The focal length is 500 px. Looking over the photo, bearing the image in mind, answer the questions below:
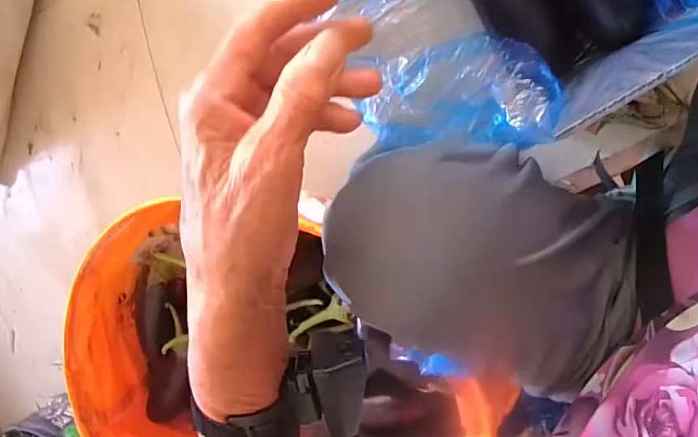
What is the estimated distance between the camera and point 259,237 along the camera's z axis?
20.3 centimetres

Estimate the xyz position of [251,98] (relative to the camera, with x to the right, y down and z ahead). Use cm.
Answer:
(-4.5, -5.2, 22.0)

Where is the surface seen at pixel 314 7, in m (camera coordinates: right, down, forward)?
(-0.019, -0.097, 0.219)

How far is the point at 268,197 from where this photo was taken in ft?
0.644

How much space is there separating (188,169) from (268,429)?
0.136m

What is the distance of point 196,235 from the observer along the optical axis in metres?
0.207

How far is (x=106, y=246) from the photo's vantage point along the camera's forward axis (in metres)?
0.586

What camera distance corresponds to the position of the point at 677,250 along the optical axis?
301 mm

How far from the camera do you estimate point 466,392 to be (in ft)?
1.484

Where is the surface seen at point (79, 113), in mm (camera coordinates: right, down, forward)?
(-505, -160, 812)

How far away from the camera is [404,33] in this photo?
0.304m

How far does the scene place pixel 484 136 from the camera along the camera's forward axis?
12.72 inches

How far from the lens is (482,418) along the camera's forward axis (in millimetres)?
444
